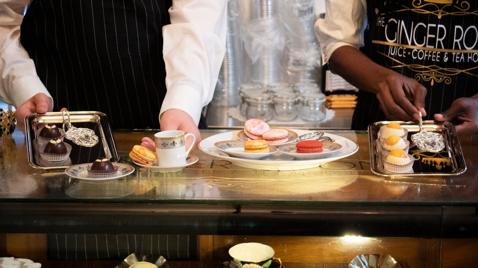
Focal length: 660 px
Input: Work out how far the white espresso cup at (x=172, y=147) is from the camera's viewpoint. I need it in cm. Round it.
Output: About 119 cm from the camera.
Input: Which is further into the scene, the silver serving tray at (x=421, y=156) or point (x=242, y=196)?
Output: The silver serving tray at (x=421, y=156) is the farther one.
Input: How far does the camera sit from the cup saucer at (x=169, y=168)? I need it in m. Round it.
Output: 1.19 m from the camera.
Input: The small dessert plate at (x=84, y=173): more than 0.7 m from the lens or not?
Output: yes
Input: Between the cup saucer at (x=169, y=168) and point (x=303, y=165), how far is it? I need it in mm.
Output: About 242 mm.
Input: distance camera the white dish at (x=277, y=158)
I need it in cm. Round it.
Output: Estimated at 122 cm.
